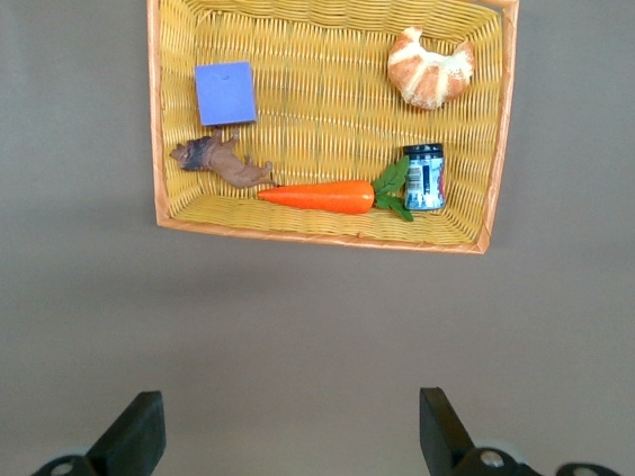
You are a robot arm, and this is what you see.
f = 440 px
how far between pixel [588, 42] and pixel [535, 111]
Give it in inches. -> 4.0 inches
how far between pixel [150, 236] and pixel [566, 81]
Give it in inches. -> 22.2 inches
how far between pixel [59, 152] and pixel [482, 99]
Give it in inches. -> 20.6 inches
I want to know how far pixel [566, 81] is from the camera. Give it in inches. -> 21.1 inches
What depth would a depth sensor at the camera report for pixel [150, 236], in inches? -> 22.4 inches
